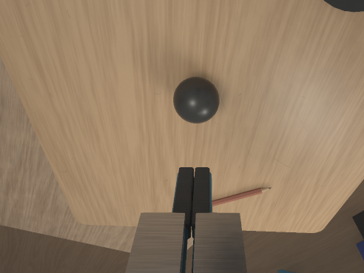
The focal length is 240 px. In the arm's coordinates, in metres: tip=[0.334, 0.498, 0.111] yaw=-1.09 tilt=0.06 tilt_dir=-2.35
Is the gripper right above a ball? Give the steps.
Ball: pixel (196, 100)
Going straight down, the gripper lands at: (197, 83)
Gap right in the picture ≈ -0.002 m
Gap up in the picture ≈ -0.009 m
Picture right, in the arm's axes = (cos(yaw), sin(yaw)) = (cos(-1.09), sin(-1.09)) = (0.462, -0.887)
Picture up, in the arm's axes = (-sin(yaw), cos(yaw)) = (0.887, 0.462)
Move = gap right × picture right + gap up × picture up = -0.002 × (0.462, -0.887) + (-0.009) × (0.887, 0.462) = (-0.009, -0.002) m
Target = tip + move = (0.334, 0.498) + (-0.009, -0.002) = (0.325, 0.496) m
Distance to move = √((-0.009)² + (-0.002)²) = 0.009 m
Lined up (within 0.02 m)? 0.009 < 0.02, so yes
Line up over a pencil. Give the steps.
Pencil: pixel (239, 196)
Going straight down, the gripper lands at: (197, 83)
Gap right in the picture ≈ 0.056 m
Gap up in the picture ≈ -0.189 m
Picture right, in the arm's axes = (cos(yaw), sin(yaw)) = (cos(-1.09), sin(-1.09)) = (0.462, -0.887)
Picture up, in the arm's axes = (-sin(yaw), cos(yaw)) = (0.887, 0.462)
Move = gap right × picture right + gap up × picture up = 0.056 × (0.462, -0.887) + (-0.189) × (0.887, 0.462) = (-0.142, -0.137) m
Target = tip + move = (0.334, 0.498) + (-0.142, -0.137) = (0.192, 0.361) m
Distance to move = √((-0.142)² + (-0.137)²) = 0.197 m
Lined up before moving (within 0.02 m)? 0.197 ≥ 0.02, so no
